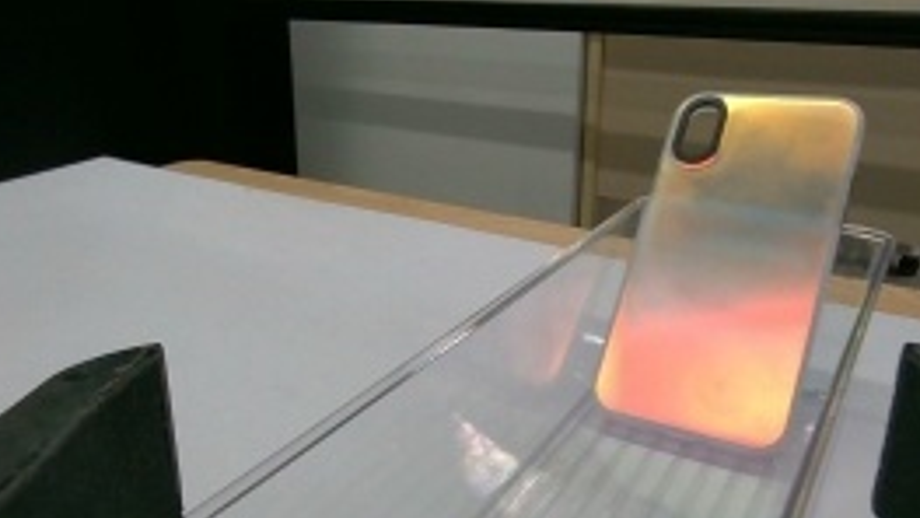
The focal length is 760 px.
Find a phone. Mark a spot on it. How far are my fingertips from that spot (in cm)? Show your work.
Where the fingertips would meet: pixel (519, 368), depth ≈ 11.2 cm
Phone: pixel (743, 215), depth ≈ 29.4 cm
Forward = object depth - fingertip depth = 29.4 - 11.2 = 18.2 cm
Right of the fingertips ≈ 10.1 cm
Down from the fingertips ≈ -4.8 cm
Total distance = √(forward² + right² + down²) = √(18.2² + 10.1² + (-4.8)²) = 21.4 cm
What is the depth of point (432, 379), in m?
0.207
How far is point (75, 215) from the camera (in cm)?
54.8
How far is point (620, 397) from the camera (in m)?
0.291
